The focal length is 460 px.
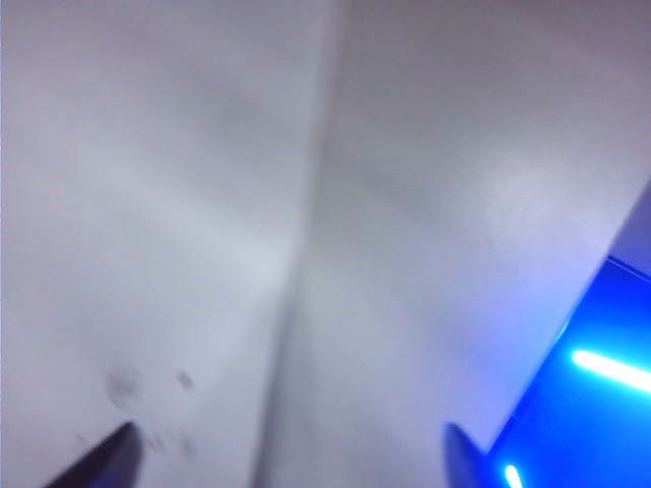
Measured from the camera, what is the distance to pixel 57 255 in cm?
16.9

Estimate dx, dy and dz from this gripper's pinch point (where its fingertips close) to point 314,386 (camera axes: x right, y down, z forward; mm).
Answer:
(3, 11, 65)

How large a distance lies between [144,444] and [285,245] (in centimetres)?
8.7

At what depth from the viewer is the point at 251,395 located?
0.162 m

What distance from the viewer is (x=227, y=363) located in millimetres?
163

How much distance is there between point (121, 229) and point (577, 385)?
0.167m

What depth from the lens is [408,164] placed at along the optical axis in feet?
0.521

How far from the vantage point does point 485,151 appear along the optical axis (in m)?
0.157

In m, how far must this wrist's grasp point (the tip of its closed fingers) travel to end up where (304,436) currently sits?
0.071

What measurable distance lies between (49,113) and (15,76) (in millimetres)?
20

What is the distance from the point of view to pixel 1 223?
17.1 cm

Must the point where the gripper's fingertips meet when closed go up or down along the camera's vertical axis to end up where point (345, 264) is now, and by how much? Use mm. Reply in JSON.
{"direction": "up", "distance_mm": 31}

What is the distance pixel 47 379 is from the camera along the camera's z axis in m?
0.169

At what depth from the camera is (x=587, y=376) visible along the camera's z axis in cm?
15.5

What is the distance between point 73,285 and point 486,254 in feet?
0.481

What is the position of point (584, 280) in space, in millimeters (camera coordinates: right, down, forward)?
(83, 12, 153)

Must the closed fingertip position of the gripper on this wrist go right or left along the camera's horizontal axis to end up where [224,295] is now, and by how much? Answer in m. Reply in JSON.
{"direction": "left", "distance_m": 0.030}

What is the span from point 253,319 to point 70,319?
6.7 cm

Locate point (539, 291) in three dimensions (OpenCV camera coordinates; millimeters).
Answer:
(68, 15, 154)

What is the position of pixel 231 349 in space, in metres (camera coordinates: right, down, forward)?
(-0.036, 0.037, 0.163)

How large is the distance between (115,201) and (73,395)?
7.2cm

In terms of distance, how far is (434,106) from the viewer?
158 millimetres
